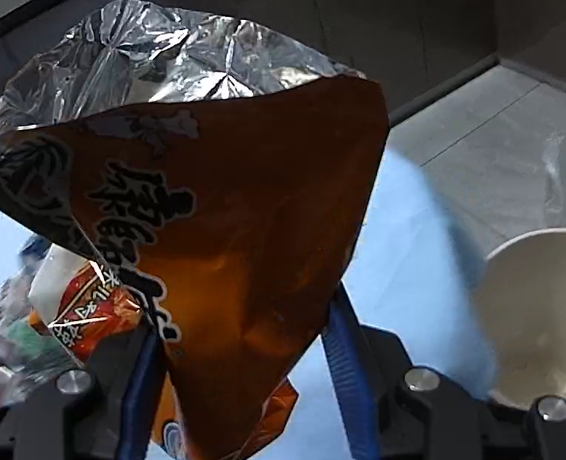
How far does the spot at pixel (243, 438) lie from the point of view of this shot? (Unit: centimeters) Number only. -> 12.0
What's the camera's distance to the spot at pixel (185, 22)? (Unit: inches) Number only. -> 4.4
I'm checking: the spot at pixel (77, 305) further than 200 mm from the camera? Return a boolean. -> False
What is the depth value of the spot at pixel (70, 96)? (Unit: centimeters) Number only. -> 9.6
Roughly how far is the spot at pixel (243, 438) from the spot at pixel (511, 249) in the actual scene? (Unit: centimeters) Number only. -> 36.1
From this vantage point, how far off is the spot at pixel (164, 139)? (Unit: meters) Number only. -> 0.091
